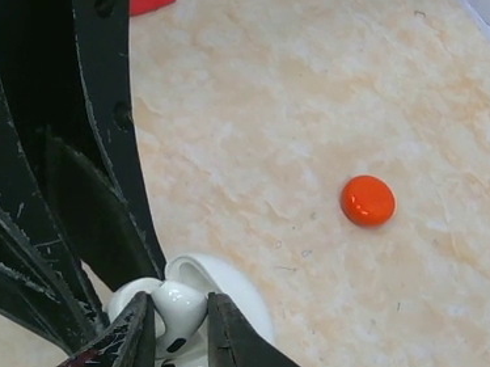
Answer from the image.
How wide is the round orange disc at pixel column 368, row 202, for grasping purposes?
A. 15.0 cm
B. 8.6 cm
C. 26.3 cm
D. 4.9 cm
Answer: D
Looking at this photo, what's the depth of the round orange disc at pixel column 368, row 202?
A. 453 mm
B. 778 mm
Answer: A
